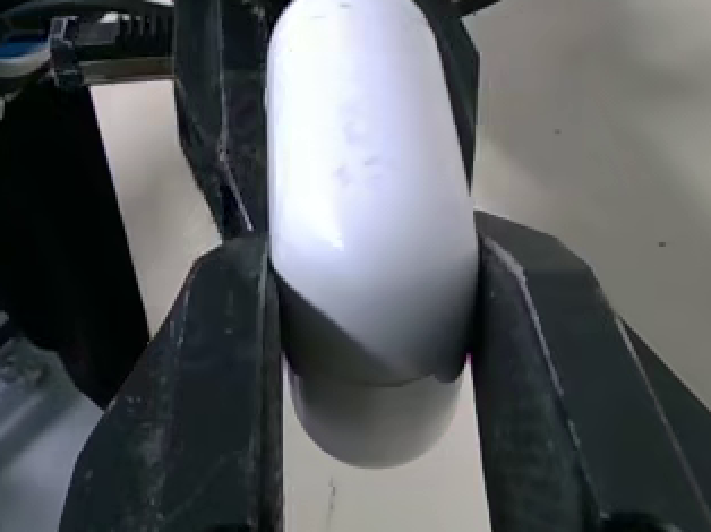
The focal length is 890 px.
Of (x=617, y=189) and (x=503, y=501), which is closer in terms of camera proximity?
(x=503, y=501)

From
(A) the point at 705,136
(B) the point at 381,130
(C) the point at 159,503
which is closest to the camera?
(C) the point at 159,503

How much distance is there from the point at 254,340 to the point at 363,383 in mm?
17

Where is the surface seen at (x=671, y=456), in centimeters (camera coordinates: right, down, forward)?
(2.2, 1.3, 6.6)

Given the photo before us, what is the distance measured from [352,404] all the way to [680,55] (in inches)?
7.45

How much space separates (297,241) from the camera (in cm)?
8.4

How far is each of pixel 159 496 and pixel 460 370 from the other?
0.037 metres

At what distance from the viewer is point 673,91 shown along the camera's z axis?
238mm

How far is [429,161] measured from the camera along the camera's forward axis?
8.8 centimetres

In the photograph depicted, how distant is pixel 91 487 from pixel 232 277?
0.023m

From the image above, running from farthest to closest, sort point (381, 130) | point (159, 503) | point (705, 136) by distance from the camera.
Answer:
1. point (705, 136)
2. point (381, 130)
3. point (159, 503)

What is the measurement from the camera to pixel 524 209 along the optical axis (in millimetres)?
248

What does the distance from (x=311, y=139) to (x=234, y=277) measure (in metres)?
0.018

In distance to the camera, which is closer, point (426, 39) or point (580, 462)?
point (580, 462)

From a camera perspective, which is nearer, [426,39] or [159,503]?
[159,503]

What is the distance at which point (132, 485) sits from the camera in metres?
0.064

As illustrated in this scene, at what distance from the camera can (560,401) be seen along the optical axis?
0.224 ft

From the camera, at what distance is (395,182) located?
0.280ft

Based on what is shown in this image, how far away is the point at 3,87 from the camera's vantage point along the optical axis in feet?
1.008

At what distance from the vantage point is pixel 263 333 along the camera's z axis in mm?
73

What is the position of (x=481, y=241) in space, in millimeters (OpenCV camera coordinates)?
(12, -3, 89)

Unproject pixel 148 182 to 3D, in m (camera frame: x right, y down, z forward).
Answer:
(-0.088, -0.035, 0.368)
